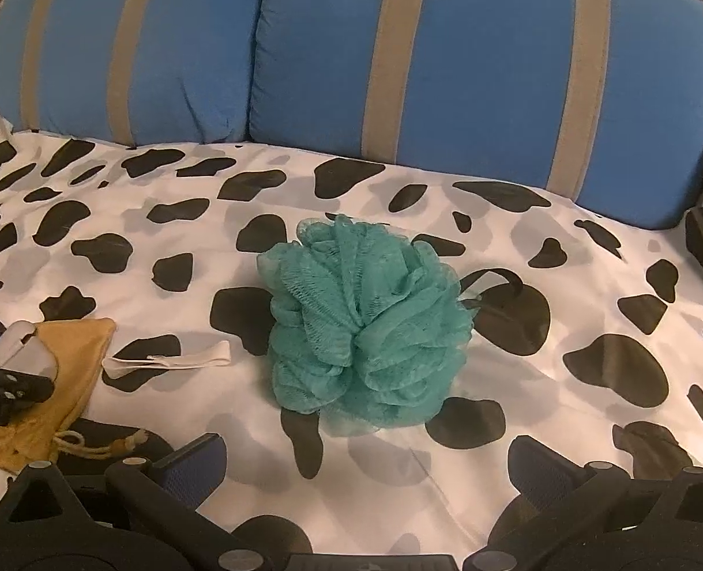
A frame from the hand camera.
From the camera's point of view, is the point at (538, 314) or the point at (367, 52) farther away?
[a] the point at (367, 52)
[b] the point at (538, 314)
a
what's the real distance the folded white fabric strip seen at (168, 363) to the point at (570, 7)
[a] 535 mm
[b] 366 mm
a
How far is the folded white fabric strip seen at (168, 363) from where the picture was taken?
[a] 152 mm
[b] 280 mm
b
